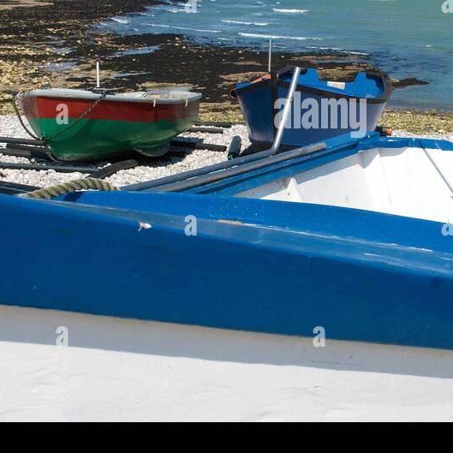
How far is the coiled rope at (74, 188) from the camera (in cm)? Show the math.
Edges: (18, 196), (113, 184)
Real span ≈ 36.8 cm
Span in the image = √((113 − 18)² + (196 − 184)²) = 96 px
Focal length ≈ 800 px
Depth = focal length × real span ÷ span in the image = 800 × 36.8 ÷ 96 = 306.7 cm
